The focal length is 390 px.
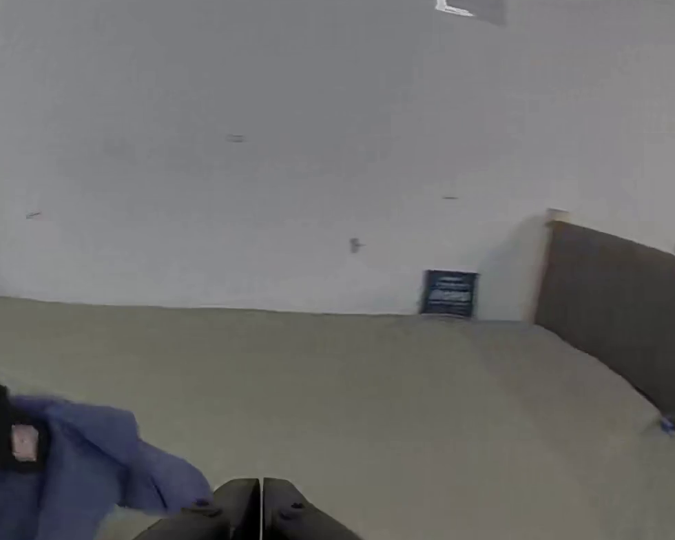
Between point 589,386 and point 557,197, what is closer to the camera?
point 589,386

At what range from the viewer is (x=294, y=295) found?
1106 mm

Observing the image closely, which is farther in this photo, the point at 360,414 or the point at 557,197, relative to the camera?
the point at 557,197

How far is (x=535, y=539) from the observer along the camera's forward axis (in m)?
0.351

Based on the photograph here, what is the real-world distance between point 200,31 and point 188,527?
1.143m

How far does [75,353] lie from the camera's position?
65.4 cm

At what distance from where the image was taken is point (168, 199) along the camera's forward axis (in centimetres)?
98.7

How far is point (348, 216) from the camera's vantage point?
1.086 meters

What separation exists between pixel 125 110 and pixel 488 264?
1.154 meters

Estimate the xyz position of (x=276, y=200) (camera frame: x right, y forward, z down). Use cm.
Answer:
(-16.0, 104.2, -18.9)

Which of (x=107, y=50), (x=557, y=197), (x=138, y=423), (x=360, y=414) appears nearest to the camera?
(x=138, y=423)

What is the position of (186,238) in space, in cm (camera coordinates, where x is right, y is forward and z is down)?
(-41.1, 101.9, -9.2)

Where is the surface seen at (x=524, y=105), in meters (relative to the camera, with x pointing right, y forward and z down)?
(0.602, 1.099, -0.517)

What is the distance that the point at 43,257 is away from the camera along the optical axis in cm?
94.3

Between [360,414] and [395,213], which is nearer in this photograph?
[360,414]

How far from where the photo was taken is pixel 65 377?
56.2 centimetres

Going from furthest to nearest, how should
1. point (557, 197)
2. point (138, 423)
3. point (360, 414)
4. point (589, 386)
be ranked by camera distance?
point (557, 197) → point (589, 386) → point (360, 414) → point (138, 423)

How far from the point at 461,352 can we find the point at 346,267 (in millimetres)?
409

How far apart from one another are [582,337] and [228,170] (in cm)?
98.3

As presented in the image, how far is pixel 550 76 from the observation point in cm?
109.1

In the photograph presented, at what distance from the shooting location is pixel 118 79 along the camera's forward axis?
88.7 centimetres

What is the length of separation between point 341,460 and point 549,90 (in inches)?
49.28

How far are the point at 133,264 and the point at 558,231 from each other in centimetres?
119.3
